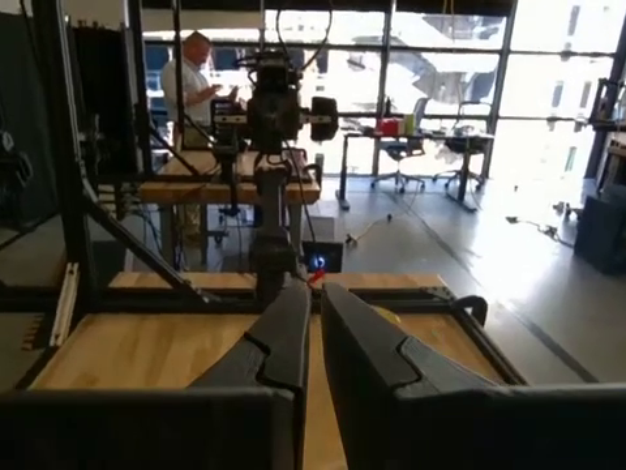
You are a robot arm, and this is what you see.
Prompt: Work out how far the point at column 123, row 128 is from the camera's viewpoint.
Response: 194.4 centimetres

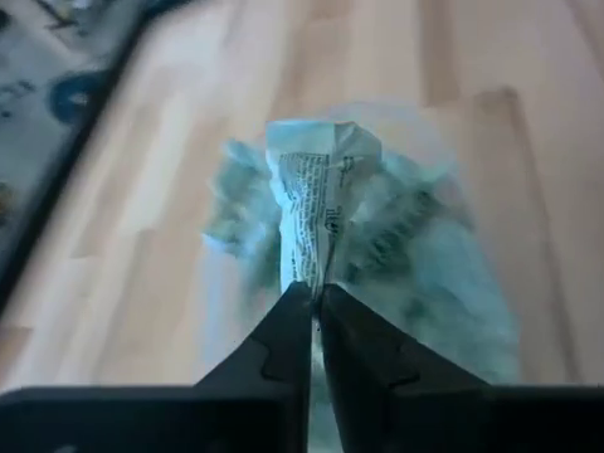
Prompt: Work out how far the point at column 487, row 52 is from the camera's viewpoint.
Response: 22.7 centimetres

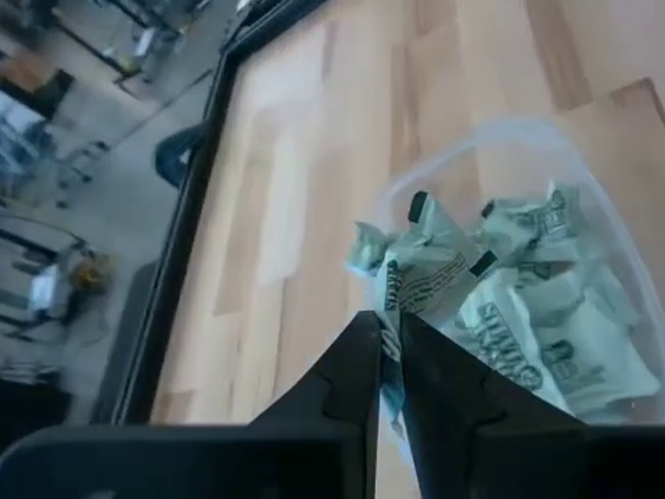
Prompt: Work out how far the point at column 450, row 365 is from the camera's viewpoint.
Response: 7.6 centimetres

